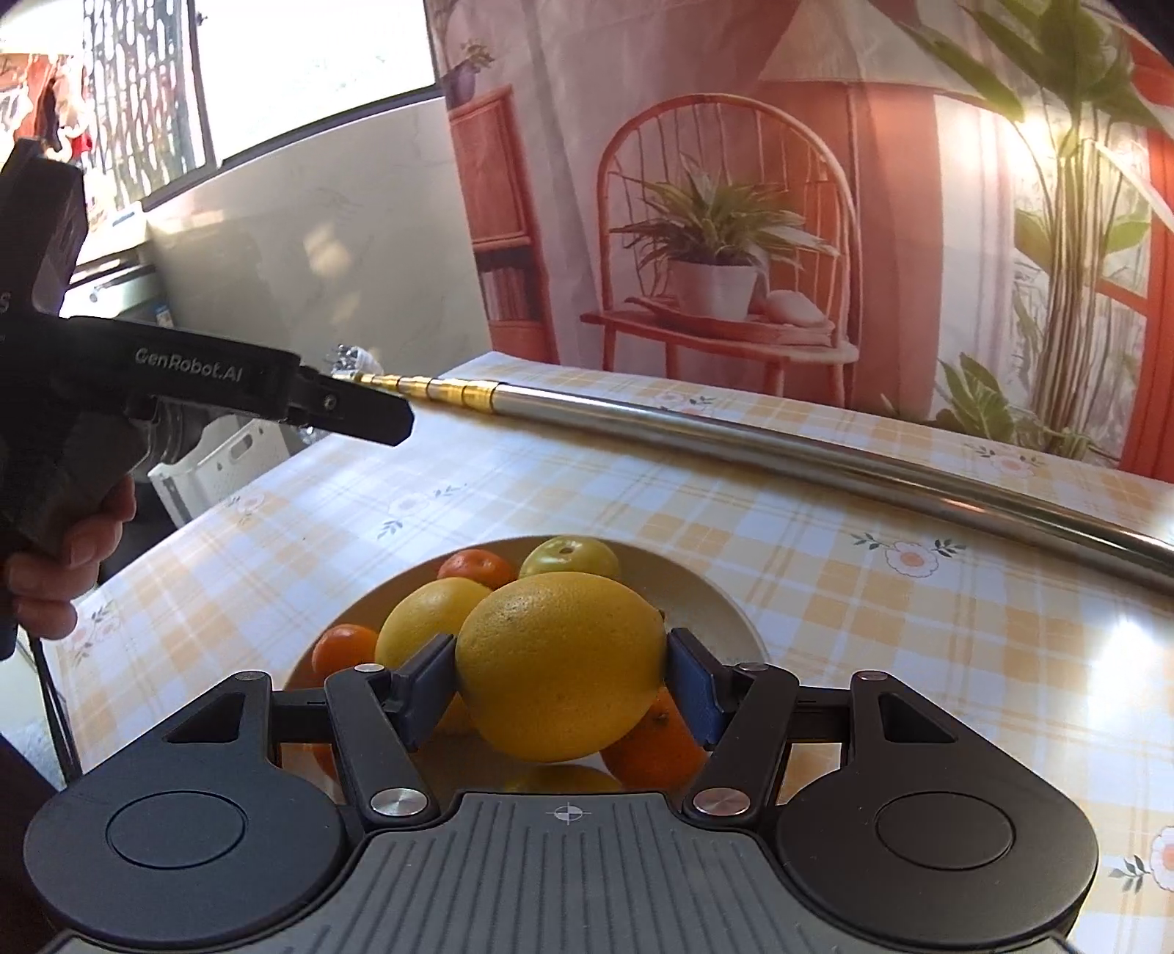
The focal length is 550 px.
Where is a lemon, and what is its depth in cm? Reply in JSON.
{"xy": [560, 657], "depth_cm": 11.4}
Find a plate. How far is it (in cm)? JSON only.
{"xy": [454, 763], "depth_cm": 19.2}
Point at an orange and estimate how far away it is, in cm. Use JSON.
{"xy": [658, 756], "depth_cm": 15.6}
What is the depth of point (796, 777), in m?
0.16
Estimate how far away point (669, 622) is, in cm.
23.5
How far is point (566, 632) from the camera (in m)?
0.12
